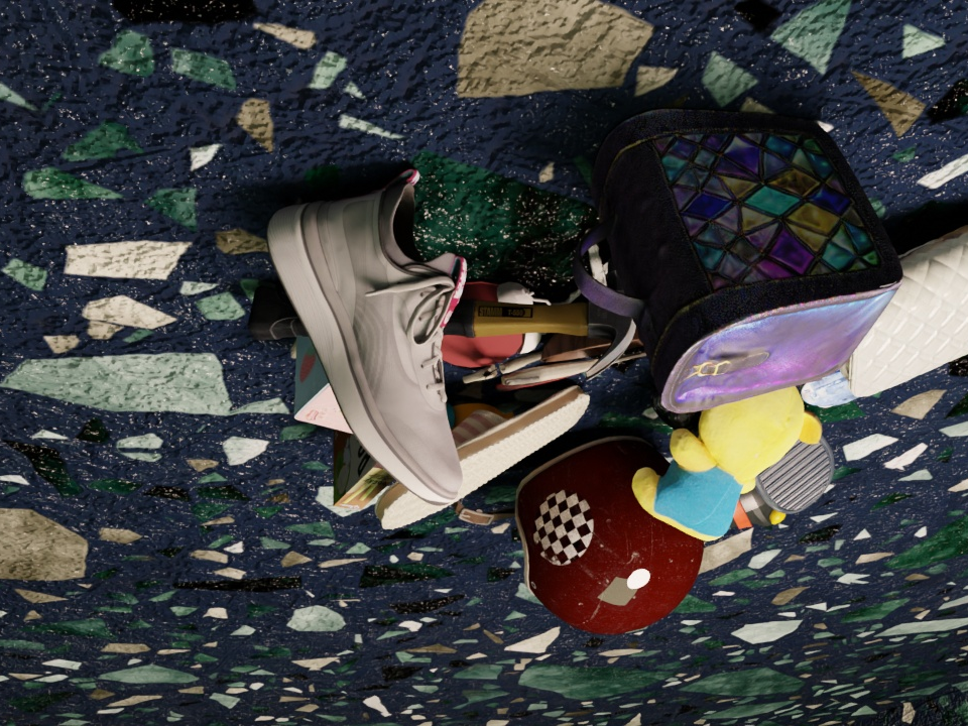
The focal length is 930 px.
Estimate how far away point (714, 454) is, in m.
0.947
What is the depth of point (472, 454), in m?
0.961
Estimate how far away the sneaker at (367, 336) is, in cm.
72.1
